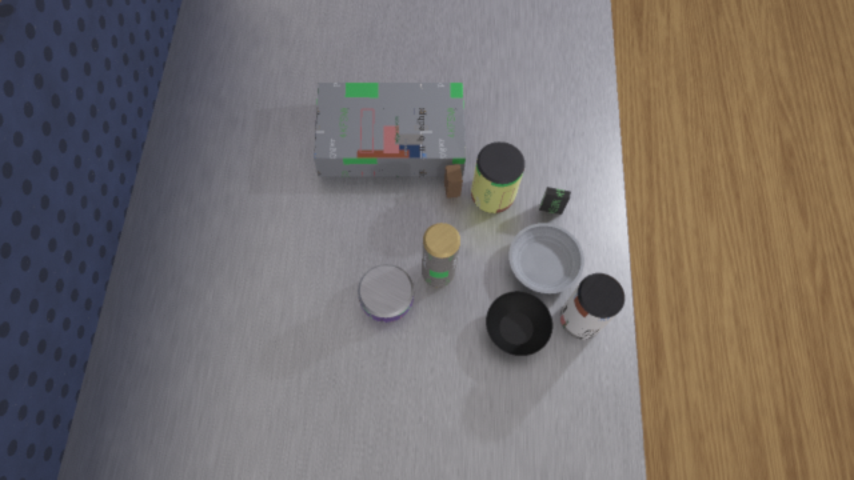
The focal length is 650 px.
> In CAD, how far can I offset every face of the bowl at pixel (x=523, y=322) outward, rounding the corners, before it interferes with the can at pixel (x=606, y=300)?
about 2cm
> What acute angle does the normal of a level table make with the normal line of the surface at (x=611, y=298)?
about 0°
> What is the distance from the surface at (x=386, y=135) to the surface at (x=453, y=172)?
about 13cm
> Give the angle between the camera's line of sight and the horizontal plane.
about 67°
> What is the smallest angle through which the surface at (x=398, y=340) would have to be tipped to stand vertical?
about 90°
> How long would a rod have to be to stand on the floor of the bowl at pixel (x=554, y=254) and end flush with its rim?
about 2cm
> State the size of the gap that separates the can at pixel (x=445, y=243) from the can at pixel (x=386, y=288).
about 2cm
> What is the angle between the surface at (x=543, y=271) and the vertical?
about 90°
